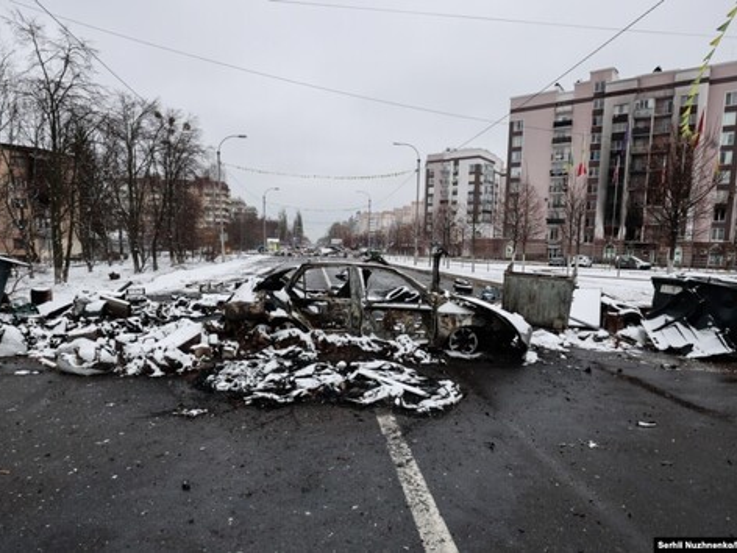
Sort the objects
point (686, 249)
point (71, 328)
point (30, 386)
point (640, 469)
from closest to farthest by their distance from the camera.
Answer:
point (640, 469) < point (30, 386) < point (71, 328) < point (686, 249)

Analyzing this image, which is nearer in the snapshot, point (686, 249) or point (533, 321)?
point (533, 321)

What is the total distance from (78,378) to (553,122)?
70099 millimetres

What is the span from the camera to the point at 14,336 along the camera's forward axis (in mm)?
6806

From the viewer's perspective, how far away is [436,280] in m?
7.61

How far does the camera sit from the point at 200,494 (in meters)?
3.06

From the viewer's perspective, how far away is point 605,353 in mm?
7836

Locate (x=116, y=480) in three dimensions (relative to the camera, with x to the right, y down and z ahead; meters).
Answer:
(-1.89, 1.53, 3.24)

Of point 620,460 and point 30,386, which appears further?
point 30,386

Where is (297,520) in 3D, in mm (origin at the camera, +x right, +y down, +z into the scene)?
(-454, 1559, 2763)

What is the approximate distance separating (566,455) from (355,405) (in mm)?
2134

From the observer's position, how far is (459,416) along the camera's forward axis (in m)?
4.62

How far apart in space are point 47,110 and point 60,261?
6.46 m

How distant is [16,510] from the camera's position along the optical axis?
2834mm

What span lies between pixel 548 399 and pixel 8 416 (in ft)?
19.6

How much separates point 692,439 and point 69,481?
5453 mm

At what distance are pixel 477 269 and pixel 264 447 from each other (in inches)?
1184

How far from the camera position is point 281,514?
9.27ft

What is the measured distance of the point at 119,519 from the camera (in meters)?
2.75

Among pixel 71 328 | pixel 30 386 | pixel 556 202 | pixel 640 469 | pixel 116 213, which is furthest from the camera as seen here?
pixel 556 202

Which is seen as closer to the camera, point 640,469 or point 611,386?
point 640,469

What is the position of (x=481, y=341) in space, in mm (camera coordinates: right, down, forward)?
(1886, 1084, 7241)

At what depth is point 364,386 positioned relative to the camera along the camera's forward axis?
17.3 ft
